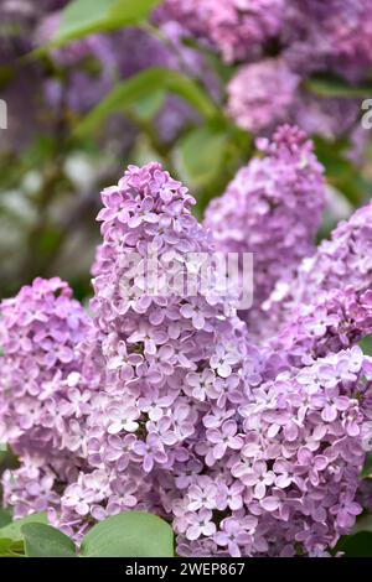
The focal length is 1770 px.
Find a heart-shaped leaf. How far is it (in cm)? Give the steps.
Location: (129, 538)
Endpoints: (83, 540), (172, 534)
Size in the image = √((172 − 83)² + (540 − 534)²) = 89 px
Physical size ≈ 3.4 cm
Depth = focal length × physical size / size in the image = 1770 × 3.4 / 89 = 67.6 cm
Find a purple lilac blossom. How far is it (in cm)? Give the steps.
Location: (153, 351)
Endpoints: (143, 507), (165, 172)
Size in the image = √((165 − 143)² + (507 − 172)²) = 336 px
Physical size ≈ 13.2 cm
Depth = focal length × physical size / size in the image = 1770 × 13.2 / 336 = 69.5 cm
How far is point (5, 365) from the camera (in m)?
0.78
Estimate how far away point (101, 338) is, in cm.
72.2
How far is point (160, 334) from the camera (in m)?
0.69
